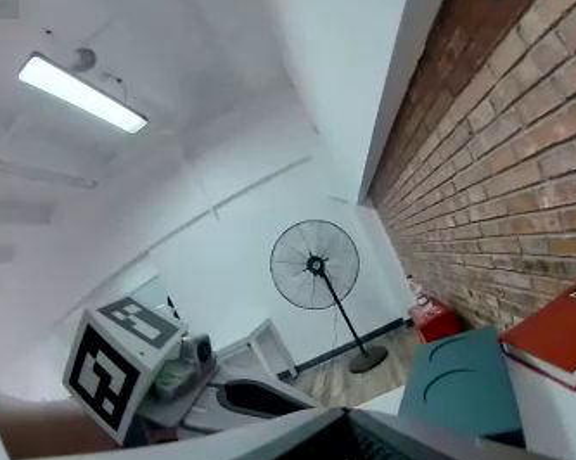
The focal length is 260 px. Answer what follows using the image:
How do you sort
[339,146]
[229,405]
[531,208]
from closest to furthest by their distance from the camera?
[229,405] < [531,208] < [339,146]

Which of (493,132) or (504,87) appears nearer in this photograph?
(504,87)

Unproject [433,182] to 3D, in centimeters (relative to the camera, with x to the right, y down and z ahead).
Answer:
(58.5, -21.7, 97.7)

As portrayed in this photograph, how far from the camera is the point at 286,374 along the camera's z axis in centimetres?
277.9

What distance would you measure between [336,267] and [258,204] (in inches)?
46.62

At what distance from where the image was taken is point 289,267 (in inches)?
94.95

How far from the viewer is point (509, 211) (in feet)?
1.789

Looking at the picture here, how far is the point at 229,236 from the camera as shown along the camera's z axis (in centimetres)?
304.6

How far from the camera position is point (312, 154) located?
289.5cm

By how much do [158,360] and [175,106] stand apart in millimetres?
3351

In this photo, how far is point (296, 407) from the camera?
0.179 meters

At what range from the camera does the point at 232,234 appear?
3.039 m

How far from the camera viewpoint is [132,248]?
10.978 feet

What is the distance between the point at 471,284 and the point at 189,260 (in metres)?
2.970

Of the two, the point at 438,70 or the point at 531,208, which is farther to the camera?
the point at 438,70

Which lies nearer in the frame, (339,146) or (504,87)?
(504,87)

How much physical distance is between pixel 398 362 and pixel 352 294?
96.1 centimetres

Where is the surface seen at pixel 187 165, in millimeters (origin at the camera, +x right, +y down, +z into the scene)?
(-1210, -792, 3209)

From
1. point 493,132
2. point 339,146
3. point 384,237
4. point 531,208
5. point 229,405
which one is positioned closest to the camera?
point 229,405

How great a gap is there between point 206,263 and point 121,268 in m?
1.339

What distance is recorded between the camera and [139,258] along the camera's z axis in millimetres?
3332

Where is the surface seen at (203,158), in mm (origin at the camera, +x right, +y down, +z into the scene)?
(-1008, -857, 3170)

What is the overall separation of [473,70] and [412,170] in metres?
0.696
